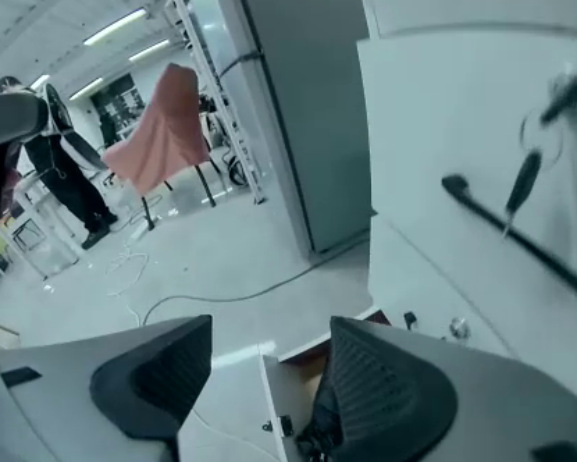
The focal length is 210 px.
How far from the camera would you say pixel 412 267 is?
0.21 meters

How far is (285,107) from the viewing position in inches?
17.32

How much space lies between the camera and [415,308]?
0.733 feet

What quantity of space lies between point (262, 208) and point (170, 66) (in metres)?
0.90

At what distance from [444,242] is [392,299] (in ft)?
0.52

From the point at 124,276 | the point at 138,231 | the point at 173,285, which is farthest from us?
the point at 138,231

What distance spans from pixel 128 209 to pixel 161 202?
49.6cm

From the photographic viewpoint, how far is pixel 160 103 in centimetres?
84.4

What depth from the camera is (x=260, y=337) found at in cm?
61.9

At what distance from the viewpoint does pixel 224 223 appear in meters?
1.12

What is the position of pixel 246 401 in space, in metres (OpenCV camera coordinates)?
(-0.101, 0.461, 0.476)

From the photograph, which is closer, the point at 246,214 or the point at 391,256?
the point at 391,256

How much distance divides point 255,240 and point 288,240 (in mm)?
162

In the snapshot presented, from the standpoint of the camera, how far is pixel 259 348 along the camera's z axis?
1.947 ft

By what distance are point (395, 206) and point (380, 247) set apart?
84mm

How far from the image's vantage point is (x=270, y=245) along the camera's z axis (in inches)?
35.85

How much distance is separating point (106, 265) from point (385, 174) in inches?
62.56

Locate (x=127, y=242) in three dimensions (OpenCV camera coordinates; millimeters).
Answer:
(-1116, 99, 1218)

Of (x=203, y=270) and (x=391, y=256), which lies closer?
(x=391, y=256)

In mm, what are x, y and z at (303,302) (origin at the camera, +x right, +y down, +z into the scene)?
(53, 237, 682)

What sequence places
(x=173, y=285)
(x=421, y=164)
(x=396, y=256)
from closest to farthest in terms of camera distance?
(x=421, y=164)
(x=396, y=256)
(x=173, y=285)

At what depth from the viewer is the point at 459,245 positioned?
0.13 metres

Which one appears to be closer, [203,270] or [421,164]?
[421,164]
